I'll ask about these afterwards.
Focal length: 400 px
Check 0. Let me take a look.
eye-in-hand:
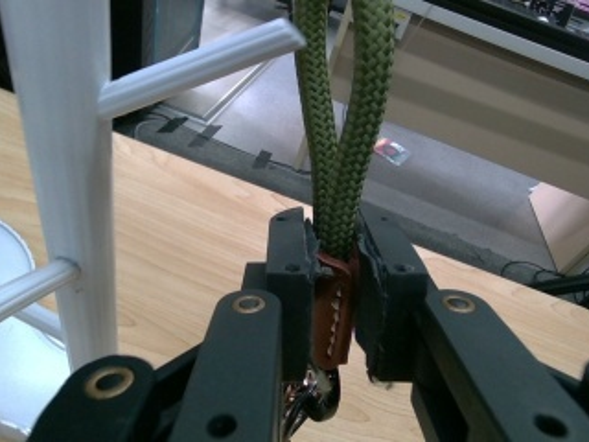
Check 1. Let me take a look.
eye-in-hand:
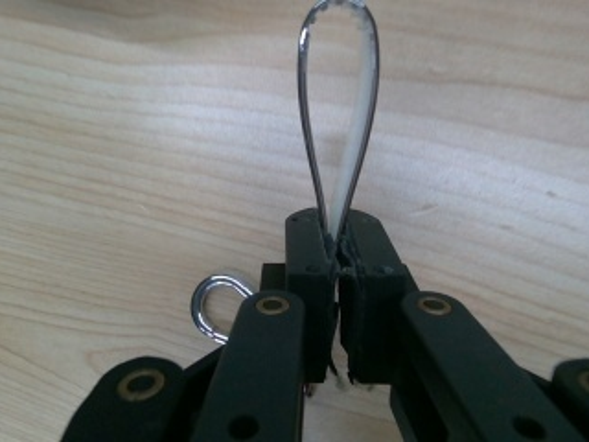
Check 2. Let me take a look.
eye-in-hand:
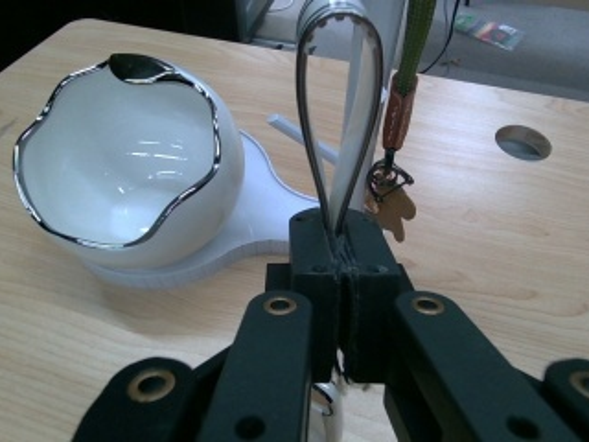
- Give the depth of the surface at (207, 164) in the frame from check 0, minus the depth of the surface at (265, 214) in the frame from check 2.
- 1068 mm.
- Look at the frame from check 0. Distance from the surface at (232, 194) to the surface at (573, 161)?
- Roughly 1239 mm.
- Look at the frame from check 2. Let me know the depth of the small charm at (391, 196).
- Roughly 241 mm.
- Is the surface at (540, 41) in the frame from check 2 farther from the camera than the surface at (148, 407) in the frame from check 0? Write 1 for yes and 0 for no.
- 1
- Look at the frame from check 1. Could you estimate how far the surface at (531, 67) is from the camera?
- Roughly 131 mm.
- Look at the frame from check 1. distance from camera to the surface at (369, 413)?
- Roughly 131 mm.
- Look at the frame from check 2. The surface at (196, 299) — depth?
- Roughly 272 mm.
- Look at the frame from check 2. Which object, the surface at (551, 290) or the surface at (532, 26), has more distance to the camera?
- The surface at (532, 26).
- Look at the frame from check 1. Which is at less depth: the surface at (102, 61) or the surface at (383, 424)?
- The surface at (383, 424).
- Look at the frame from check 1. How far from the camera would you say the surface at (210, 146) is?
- Roughly 144 mm.
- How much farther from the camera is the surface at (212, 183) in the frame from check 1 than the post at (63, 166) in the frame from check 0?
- 43 mm.
